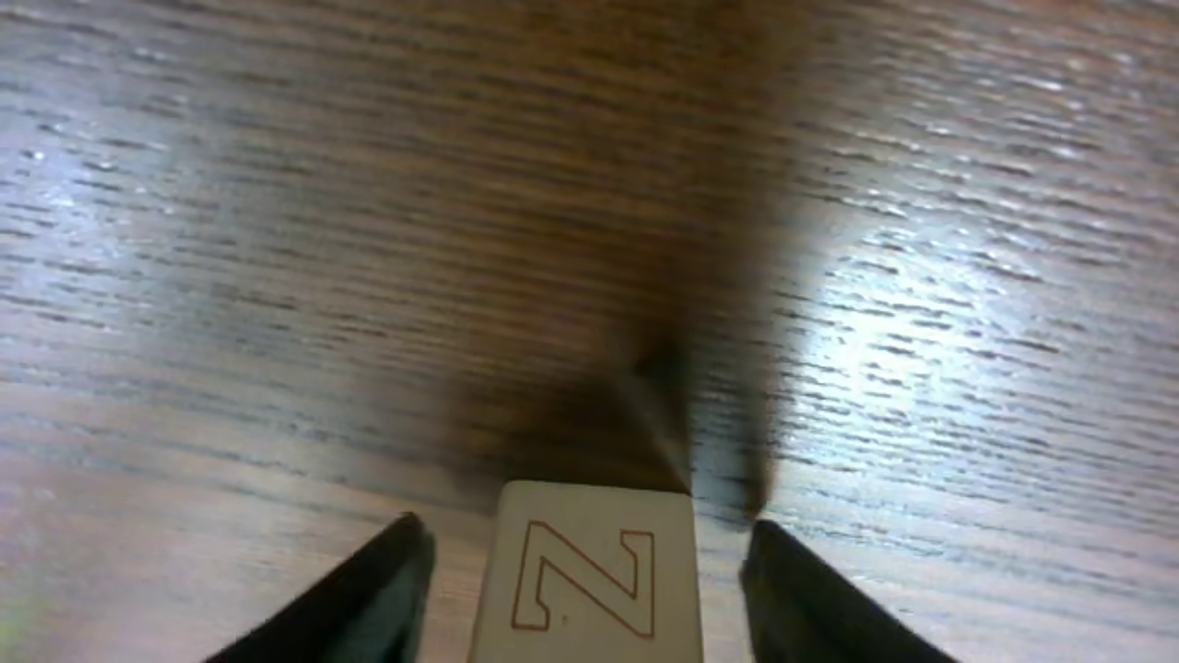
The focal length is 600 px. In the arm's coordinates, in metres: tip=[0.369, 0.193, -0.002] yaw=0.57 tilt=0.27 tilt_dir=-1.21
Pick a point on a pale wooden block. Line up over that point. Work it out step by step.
Pale wooden block: pixel (590, 588)
Going straight down, the gripper lands at: (585, 516)
Gap right in the image: about 0.002 m
Gap up in the image: about 0.012 m (measured in the arm's xy plane; from this camera angle, the point appears below the landing spot)
Image right, in the arm's axes = (cos(yaw), sin(yaw)) = (cos(0.57), sin(0.57)) = (0.842, 0.540)
Image up, in the arm's axes = (-sin(yaw), cos(yaw)) = (-0.540, 0.842)
Move = gap right * image right + gap up * image up = 0.002 * (0.842, 0.540) + 0.012 * (-0.540, 0.842) = (-0.005, 0.011) m
Target = tip + move = (0.369, 0.193) + (-0.005, 0.011) = (0.364, 0.204) m
Distance to move = sqrt((-0.005)^2 + 0.011^2) = 0.012 m
Lined up before moving (within 0.02 m)? 0.012 < 0.02, so yes
